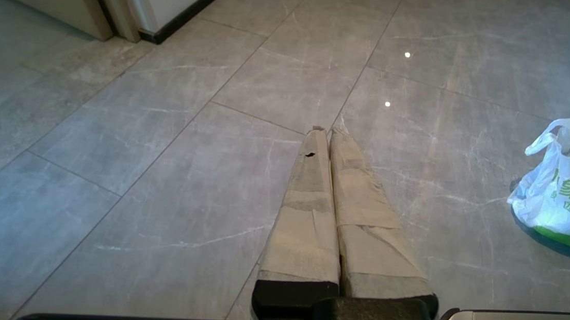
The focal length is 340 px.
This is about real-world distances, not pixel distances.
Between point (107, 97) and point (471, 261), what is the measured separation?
3.957 ft

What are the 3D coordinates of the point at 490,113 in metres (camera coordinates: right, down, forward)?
(0.691, -0.157, 1.093)

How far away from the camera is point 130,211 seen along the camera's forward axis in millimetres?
886

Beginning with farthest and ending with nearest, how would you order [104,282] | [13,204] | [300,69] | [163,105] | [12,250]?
[300,69] > [163,105] > [13,204] > [12,250] > [104,282]

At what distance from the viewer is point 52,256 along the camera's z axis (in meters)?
0.814

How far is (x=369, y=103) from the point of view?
112.6 cm

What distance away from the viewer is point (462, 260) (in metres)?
0.789

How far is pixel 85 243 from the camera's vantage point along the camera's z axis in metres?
0.832

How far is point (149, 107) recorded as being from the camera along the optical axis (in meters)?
1.125

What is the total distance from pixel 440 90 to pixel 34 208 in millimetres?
1292

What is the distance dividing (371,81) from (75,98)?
1.032 meters

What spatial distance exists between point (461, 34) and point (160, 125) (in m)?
1.263

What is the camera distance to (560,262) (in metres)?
0.780

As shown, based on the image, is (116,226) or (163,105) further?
(163,105)

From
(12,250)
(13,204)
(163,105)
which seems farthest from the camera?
(163,105)

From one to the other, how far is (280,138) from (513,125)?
75.6 centimetres

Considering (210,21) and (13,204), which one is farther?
(210,21)

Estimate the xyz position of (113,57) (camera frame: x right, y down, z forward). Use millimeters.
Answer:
(-658, -395, 1304)

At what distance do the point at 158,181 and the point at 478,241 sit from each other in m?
0.854

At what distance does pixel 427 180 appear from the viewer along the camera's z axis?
933 mm

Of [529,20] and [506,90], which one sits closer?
[506,90]

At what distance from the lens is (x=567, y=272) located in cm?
76.6

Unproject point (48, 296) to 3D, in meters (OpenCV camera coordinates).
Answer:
(-0.522, 0.302, 0.758)
